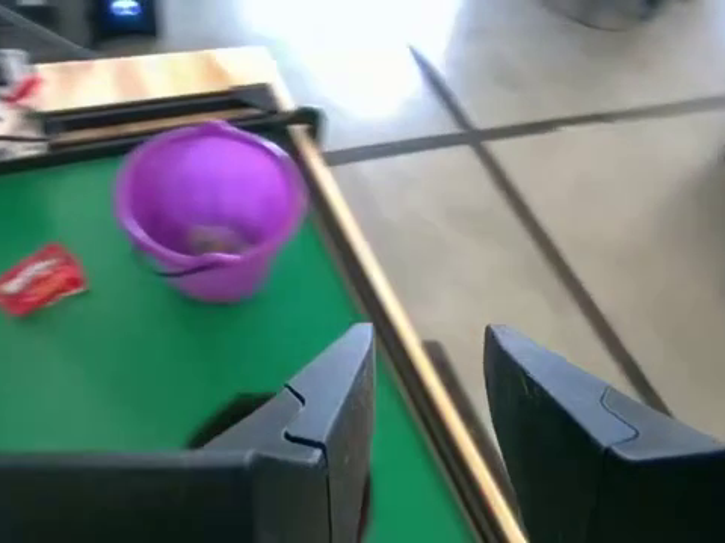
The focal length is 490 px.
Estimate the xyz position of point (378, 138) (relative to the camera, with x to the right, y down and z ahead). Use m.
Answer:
(0.067, -0.538, 1.974)

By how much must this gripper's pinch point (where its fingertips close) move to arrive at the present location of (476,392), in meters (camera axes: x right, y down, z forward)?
(0.327, 0.347, 1.352)

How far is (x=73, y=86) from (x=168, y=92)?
117 mm

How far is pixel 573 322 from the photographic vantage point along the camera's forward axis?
1.680 metres

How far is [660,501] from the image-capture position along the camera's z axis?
0.156 ft

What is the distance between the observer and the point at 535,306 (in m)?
1.680

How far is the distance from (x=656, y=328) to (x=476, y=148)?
1.001 metres

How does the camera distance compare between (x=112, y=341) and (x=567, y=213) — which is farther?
(x=567, y=213)

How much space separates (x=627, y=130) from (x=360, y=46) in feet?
4.568

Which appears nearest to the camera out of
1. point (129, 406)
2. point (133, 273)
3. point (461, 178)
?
point (129, 406)

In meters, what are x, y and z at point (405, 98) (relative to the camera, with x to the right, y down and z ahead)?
(0.192, -0.758, 2.139)

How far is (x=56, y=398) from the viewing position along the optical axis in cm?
47.4

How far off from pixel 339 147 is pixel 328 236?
1.342m

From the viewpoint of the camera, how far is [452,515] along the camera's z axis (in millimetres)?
481

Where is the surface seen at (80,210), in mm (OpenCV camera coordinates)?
(-322, -70, 583)

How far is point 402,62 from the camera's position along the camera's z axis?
2.283 m

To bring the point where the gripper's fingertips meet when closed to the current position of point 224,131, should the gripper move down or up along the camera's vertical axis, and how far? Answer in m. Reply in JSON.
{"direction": "up", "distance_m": 0.159}

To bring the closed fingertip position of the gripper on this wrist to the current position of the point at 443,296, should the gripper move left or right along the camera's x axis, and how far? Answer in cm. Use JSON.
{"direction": "right", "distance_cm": 25.3}

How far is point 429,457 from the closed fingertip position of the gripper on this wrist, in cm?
44.0

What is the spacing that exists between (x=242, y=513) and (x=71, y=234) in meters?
0.618

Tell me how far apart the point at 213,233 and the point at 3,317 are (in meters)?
0.216

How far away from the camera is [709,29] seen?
3164 mm

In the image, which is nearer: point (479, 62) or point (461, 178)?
point (461, 178)

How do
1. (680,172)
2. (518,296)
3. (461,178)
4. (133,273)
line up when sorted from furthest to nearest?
(680,172)
(461,178)
(518,296)
(133,273)

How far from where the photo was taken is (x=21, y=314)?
0.500 metres

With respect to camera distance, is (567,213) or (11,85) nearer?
(11,85)

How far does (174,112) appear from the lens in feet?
2.238
